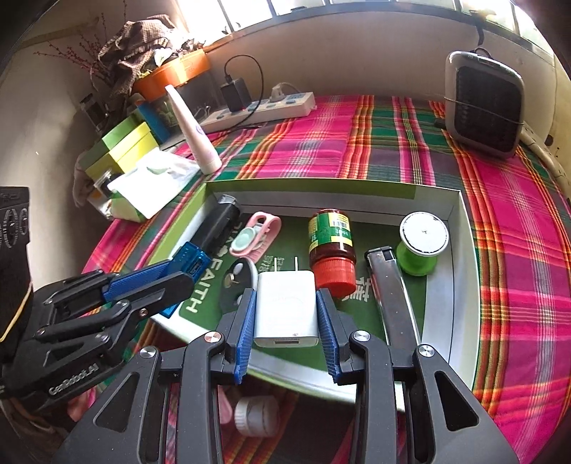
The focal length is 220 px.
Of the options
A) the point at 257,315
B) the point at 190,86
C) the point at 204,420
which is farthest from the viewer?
the point at 190,86

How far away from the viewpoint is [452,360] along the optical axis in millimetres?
89

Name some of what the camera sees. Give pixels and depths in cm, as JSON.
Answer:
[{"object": "USB stick", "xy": [191, 259], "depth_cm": 13.6}, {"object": "green spool", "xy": [421, 246], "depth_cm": 11.3}, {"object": "small white jar", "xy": [257, 416], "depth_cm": 9.0}, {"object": "charger", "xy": [287, 311], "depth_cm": 10.5}, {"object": "red-capped bottle", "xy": [332, 246], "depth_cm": 13.3}, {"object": "tray", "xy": [460, 286], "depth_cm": 10.8}]

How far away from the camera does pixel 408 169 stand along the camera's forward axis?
201mm

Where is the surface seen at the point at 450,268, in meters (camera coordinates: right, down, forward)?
(0.123, 0.021, 0.126)

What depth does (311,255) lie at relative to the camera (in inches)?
5.58

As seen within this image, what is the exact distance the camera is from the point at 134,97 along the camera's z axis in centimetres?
41.9

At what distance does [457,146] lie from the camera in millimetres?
205

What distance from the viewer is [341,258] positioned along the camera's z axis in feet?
0.427

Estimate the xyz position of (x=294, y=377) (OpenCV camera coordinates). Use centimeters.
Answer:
(0.7, 8.6, 11.8)

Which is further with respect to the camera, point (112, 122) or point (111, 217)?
point (112, 122)

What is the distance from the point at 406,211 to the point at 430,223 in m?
0.040

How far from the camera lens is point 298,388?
3.41 inches

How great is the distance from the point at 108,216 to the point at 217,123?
0.324 meters

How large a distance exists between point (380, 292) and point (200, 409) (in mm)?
119

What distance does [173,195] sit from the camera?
28.7 centimetres

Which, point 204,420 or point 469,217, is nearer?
point 204,420

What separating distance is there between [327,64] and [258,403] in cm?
56.5
